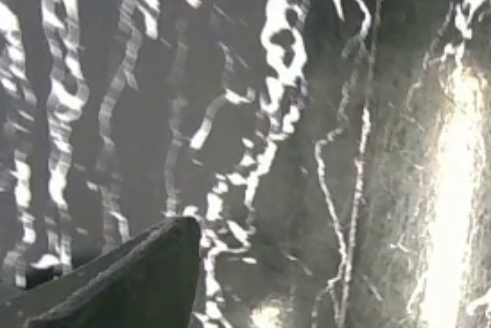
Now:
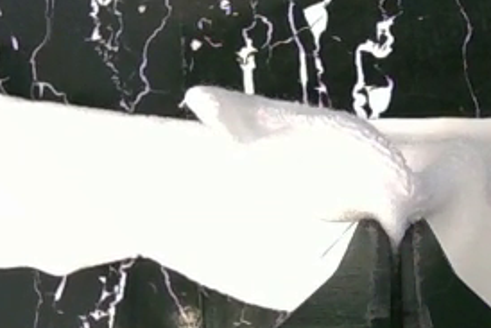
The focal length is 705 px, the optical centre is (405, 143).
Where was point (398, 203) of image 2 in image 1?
moved
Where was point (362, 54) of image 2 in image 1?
out of view
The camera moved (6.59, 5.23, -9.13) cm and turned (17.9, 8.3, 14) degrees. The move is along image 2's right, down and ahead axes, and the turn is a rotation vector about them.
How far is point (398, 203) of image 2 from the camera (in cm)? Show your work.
Match in image 1: it moved, so can't triangulate
Estimated depth ≈ 14.4 cm
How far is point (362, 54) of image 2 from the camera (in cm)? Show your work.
Match in image 1: out of view, so can't triangulate
Estimated depth ≈ 38.7 cm
